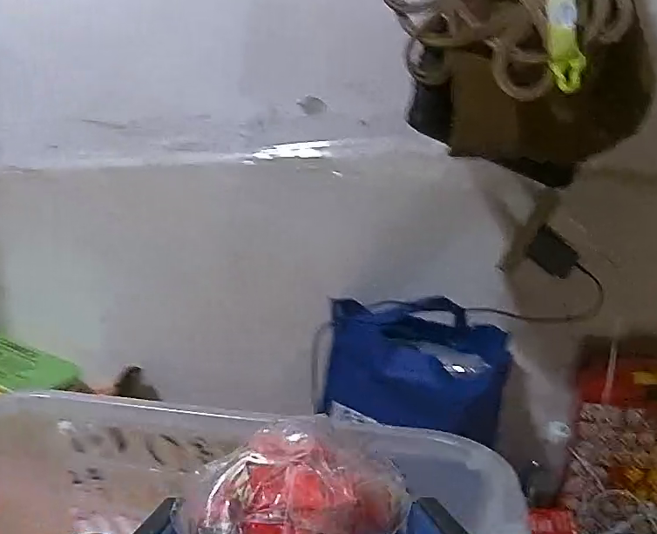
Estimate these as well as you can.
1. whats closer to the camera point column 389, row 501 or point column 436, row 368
point column 389, row 501
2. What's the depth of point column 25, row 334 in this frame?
1121 millimeters
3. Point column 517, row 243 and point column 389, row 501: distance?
804 millimeters
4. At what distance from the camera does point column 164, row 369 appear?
1070 millimeters
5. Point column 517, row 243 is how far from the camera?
886 millimeters
